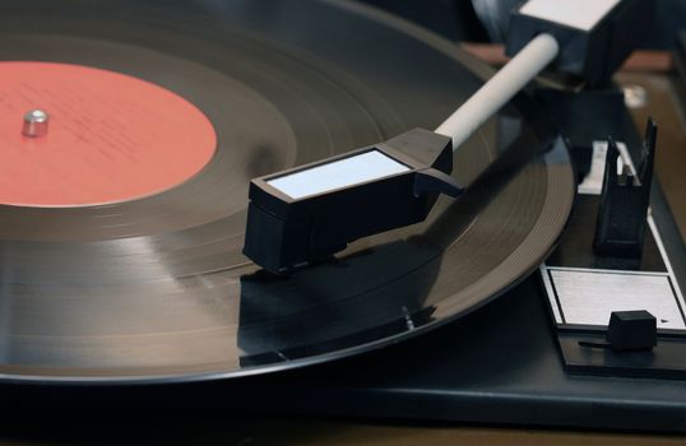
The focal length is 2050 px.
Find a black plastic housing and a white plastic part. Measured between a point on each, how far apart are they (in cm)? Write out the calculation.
Black plastic housing: pixel (348, 205), depth ~ 53.3 cm
White plastic part: pixel (338, 175), depth ~ 53.9 cm
Gap in the image plane ~ 0.9 cm
Depth gap = 53.9 - 53.3 = 0.6 cm
Total distance = sqrt(gap in the image plane**2 + depth gap**2) = sqrt(0.9**2 + 0.6**2) = 1.1 cm
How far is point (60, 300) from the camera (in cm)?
52.6
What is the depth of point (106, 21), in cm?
70.6
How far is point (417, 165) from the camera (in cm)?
55.1
